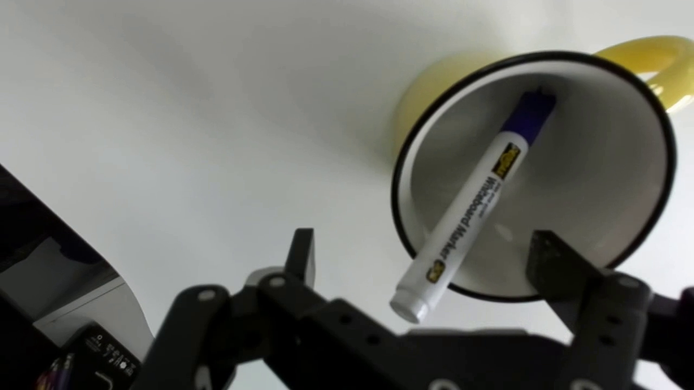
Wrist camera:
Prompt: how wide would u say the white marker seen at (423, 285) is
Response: 0.015 m

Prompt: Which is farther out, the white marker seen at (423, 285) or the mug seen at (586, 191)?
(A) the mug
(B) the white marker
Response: A

